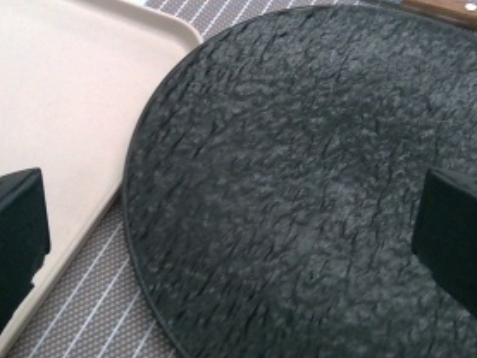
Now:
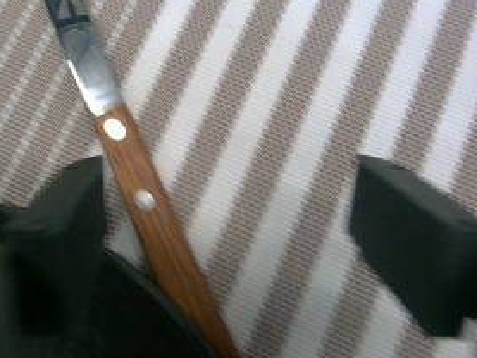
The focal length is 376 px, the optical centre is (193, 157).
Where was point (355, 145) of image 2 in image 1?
out of view
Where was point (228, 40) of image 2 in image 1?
out of view
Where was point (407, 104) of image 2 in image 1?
out of view
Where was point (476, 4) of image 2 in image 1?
out of view
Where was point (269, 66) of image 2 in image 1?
out of view
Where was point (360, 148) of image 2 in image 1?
out of view
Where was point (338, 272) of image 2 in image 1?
out of view
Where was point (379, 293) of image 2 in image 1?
out of view
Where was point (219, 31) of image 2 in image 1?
out of view
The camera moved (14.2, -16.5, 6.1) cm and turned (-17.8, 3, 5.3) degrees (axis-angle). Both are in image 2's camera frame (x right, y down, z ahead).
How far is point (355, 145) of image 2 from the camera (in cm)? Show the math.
In image 1: out of view, so can't triangulate
Estimated depth ≈ 13.6 cm
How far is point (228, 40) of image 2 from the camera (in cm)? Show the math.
In image 1: out of view, so can't triangulate
Estimated depth ≈ 14.6 cm
